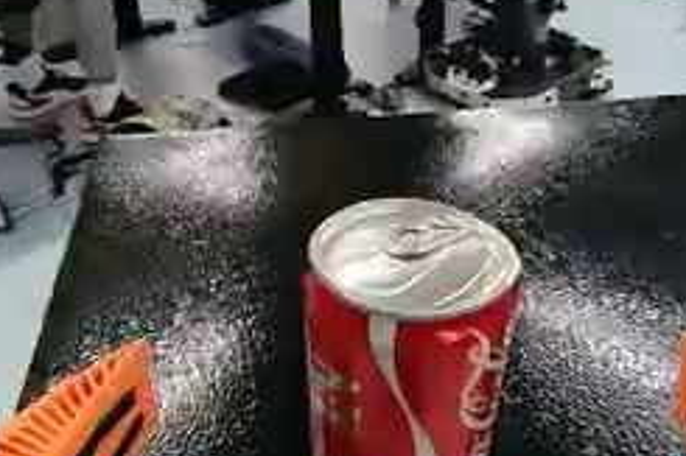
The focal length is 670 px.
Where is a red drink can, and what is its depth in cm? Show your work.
Position in the image: (415, 384)
Edges: (305, 365), (499, 397)
Size in pixels = sqrt((499 - 305)^2 + (397 - 365)^2) = 197 px
Real size ≈ 5.4 cm
Distance from the camera = focal length * real size / size in pixels = 670 * 5.4 / 197 = 18.4 cm
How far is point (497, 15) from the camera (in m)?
2.399
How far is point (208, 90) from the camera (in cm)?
249.3
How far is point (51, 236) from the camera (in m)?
1.658
